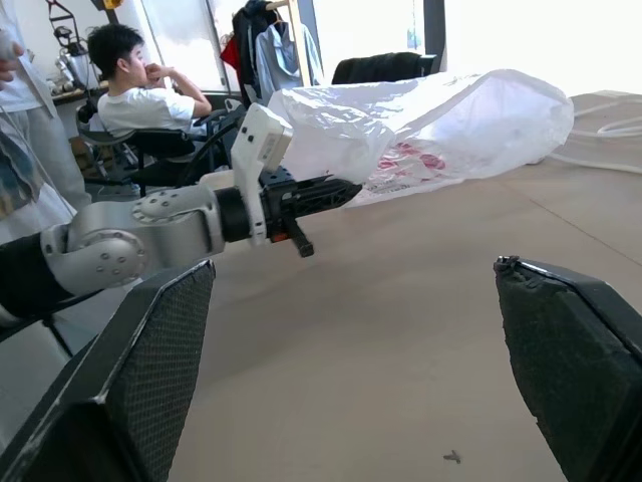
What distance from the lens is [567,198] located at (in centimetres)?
38.9

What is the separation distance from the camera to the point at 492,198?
1.376 feet

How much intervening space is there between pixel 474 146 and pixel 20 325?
1.523 feet

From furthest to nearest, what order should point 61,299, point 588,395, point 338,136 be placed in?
1. point 338,136
2. point 61,299
3. point 588,395

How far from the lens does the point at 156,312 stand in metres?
0.069

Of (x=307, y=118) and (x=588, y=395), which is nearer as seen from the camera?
(x=588, y=395)

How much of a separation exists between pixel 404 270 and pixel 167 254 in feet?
0.622

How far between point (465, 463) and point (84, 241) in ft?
0.878

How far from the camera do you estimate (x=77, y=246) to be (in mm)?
274

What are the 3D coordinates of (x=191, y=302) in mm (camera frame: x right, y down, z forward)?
(-27, 13, 84)

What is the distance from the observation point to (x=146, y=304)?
7.0 centimetres

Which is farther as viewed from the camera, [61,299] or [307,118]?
[307,118]

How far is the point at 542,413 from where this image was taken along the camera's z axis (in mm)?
77

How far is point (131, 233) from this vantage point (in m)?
0.282

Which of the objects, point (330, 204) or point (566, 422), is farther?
point (330, 204)

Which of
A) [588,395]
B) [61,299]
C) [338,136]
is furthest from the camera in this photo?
[338,136]

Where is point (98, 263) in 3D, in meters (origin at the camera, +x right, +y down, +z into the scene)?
(-0.152, 0.016, 0.275)

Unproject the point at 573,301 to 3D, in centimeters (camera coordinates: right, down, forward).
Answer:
(4.6, 1.1, 7.1)

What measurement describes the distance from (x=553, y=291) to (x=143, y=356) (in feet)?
0.244

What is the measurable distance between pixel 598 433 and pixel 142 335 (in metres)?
0.074

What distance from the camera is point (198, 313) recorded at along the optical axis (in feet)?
0.287

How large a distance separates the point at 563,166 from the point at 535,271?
449 millimetres

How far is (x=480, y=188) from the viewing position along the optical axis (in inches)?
17.51
